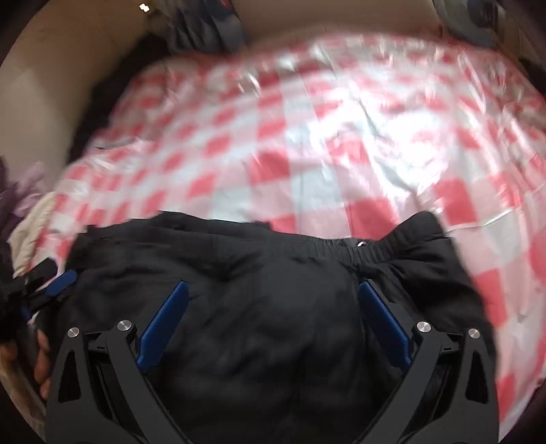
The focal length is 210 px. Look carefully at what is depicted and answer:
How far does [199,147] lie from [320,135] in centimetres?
26.7

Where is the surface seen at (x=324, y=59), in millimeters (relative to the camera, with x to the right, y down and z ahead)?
(155, -472, 456)

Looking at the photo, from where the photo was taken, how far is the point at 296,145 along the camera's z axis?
1.037 ft

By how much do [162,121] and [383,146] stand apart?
618 mm

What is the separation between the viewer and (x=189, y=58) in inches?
27.47

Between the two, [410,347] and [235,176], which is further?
[235,176]

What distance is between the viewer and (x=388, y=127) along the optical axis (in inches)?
10.26

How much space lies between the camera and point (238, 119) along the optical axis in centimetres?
43.5

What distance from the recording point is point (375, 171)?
228 mm

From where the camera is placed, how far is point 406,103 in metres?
0.279

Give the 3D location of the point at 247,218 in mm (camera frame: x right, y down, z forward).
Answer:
(-30, -7, 276)

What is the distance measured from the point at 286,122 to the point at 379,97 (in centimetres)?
19.3

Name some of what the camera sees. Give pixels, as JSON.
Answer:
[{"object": "checked sheet", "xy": [324, 136]}]

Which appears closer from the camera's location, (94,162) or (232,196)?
(232,196)

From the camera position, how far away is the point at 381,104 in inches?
11.73

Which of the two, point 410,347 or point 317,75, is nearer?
point 410,347

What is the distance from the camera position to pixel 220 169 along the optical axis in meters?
0.356

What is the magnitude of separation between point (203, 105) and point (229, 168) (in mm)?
339
